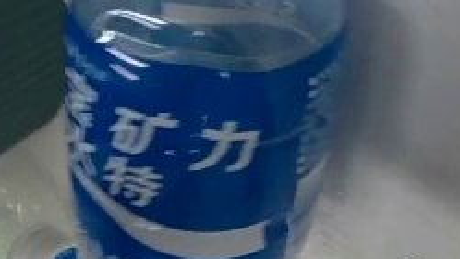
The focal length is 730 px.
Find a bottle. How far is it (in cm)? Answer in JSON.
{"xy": [207, 12], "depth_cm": 14.0}
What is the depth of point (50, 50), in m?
0.263
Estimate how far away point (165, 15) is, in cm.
14.0
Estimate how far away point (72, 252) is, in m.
0.308
